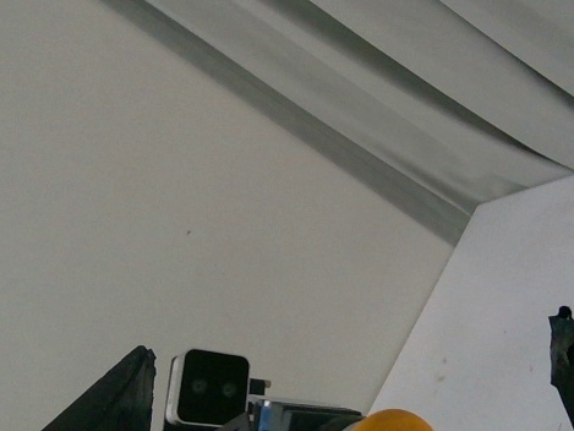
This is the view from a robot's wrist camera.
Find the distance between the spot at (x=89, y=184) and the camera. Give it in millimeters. Roughly 793 millimeters.
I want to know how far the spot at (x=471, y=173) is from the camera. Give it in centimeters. The spot at (x=471, y=173) sits about 79.6 centimeters away.
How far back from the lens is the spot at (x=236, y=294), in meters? Somewhere near 0.828 meters.
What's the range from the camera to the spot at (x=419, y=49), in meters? Depth: 0.567 meters.
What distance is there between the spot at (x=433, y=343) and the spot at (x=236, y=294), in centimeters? Estimated: 33.5 centimeters.
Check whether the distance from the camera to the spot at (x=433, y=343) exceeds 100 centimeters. No
